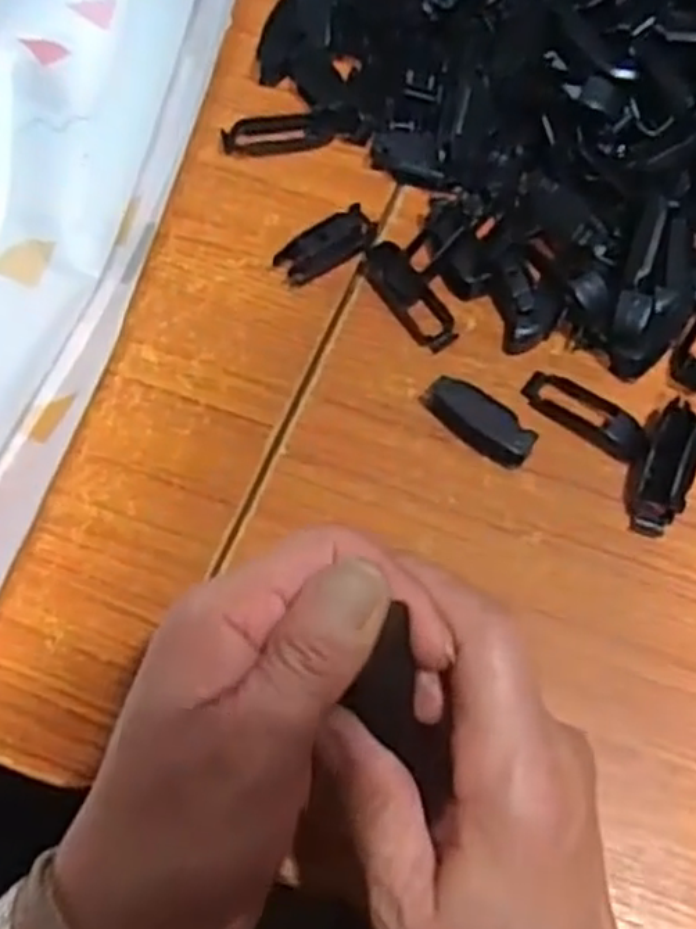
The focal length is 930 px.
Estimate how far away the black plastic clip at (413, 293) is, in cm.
41.6
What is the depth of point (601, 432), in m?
0.40
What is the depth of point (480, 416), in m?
0.39
